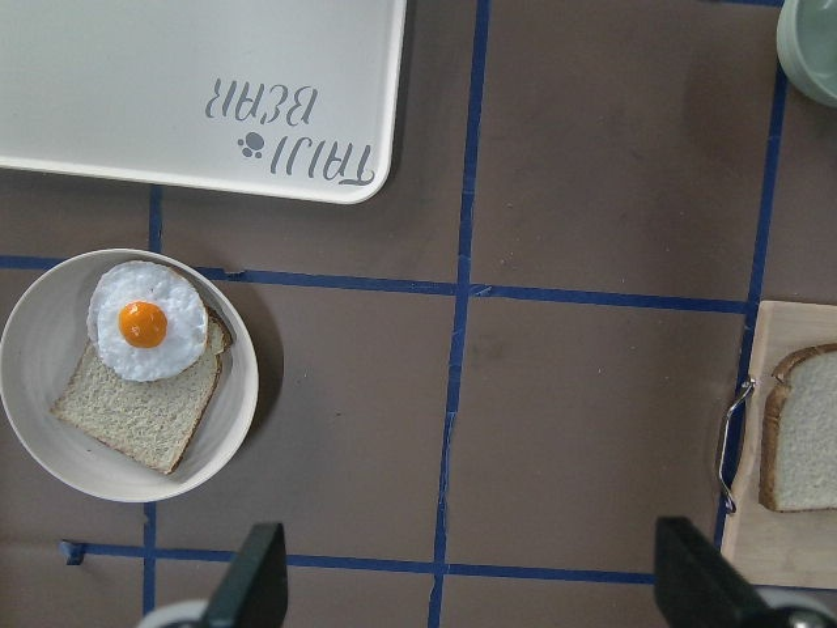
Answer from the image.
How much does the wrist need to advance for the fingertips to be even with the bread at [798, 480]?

Something like 31.4 centimeters.

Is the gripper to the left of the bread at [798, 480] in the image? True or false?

true

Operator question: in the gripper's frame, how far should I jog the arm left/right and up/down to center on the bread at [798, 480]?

Go 28.8 centimeters right and 11.0 centimeters down.

